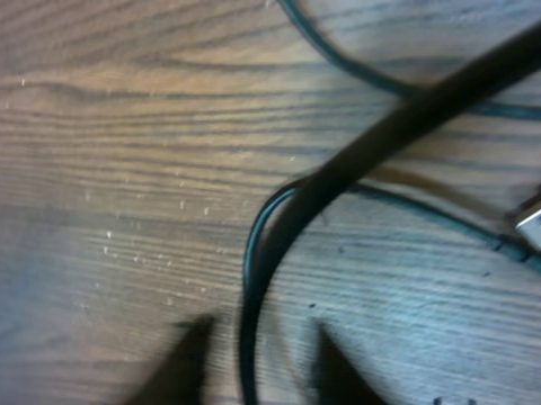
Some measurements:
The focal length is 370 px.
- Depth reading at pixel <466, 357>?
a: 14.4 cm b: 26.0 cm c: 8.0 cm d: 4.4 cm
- a
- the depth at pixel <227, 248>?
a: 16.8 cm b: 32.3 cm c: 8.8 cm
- a
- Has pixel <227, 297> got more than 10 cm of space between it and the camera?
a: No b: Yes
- b
